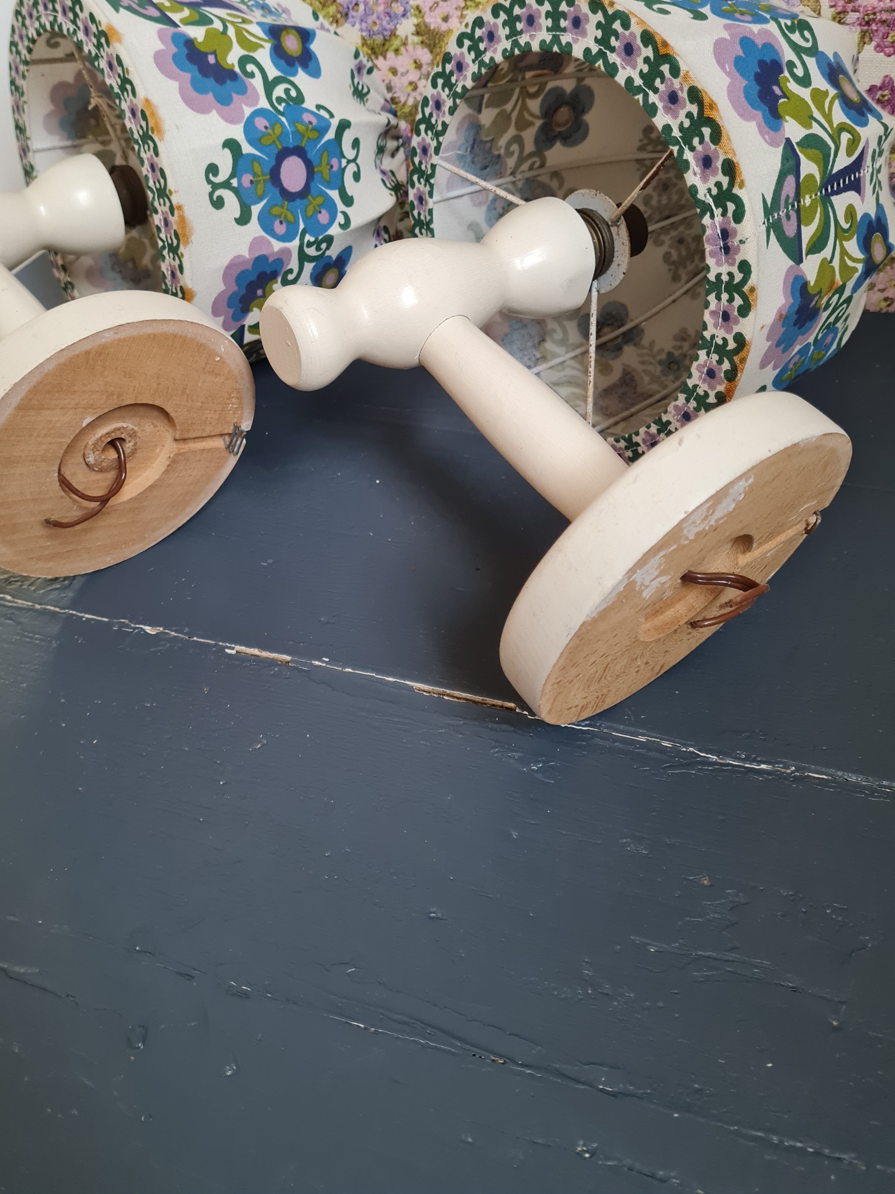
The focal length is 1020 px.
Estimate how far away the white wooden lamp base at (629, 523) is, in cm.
38.4
